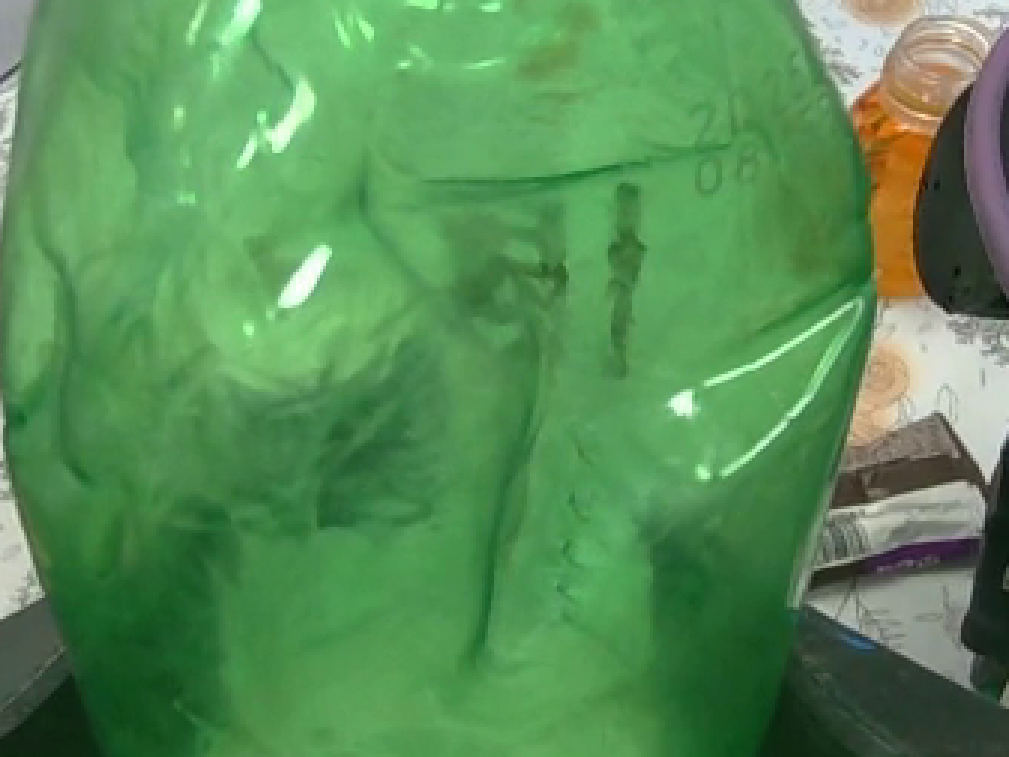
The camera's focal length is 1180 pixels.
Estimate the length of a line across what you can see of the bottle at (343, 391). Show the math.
True span: about 5.6 cm
Opposite edges: (4, 391), (851, 391)
Apparent span = 851 - 4 = 847 px
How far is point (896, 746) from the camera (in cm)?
7.9
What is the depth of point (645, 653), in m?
0.075
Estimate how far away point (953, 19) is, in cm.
43.5
